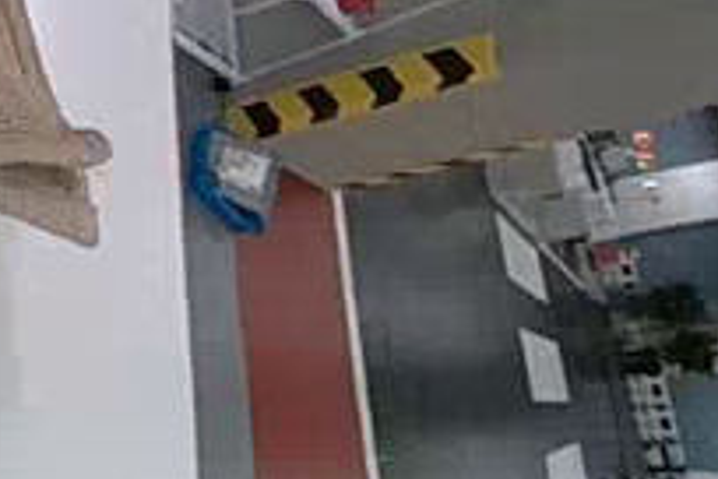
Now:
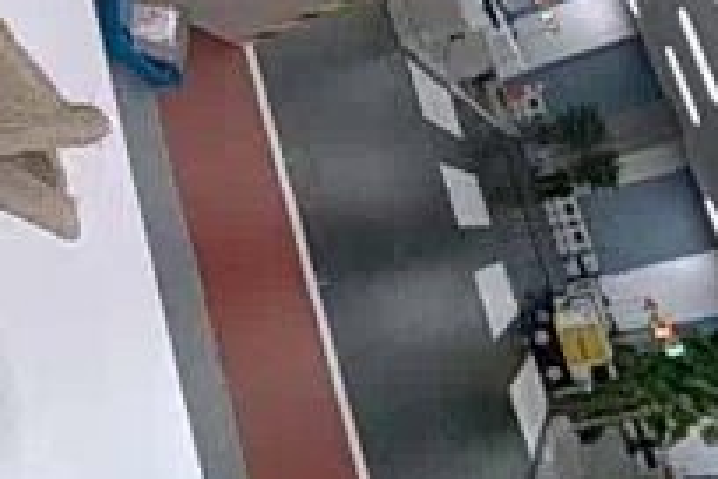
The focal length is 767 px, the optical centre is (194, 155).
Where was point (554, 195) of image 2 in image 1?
[640, 372]
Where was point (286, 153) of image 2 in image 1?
[360, 303]
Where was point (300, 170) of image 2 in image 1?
[372, 323]
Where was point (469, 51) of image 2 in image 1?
[564, 212]
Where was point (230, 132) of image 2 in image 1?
[305, 284]
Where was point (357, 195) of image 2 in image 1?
[429, 360]
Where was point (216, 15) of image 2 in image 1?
[307, 163]
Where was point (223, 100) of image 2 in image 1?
[303, 249]
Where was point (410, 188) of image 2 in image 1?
[486, 354]
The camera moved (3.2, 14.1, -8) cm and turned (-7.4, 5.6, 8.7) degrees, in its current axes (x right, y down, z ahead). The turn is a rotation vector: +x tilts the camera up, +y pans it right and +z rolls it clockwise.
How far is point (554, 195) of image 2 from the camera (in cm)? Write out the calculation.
Same point in image 1: (640, 372)
Lens distortion: small
Corrected for the turn = (640, 372) rotated by (7.4, -5.6, -8.7) degrees = (555, 202)
Disparity in y = 202 − 195 = 7 px, too small to triangulate
Estimated depth ≈ 1424.8 cm
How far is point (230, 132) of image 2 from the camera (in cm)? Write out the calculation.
Same point in image 1: (305, 284)
Lens distortion: small
Corrected for the turn = (305, 284) rotated by (7.4, -5.6, -8.7) degrees = (239, 171)
Disparity in y = 171 − 132 = 39 px
Pixels from centre = 171 − 155 = 16 px
Depth = (focal length × move down − pixels from centre × move ahead) / disparity = (767 × 14.1 − 16 × (-8)) / 39 = (10814.7 − (-128)) / 39 = 10942.7 / 39 = 280.6 cm
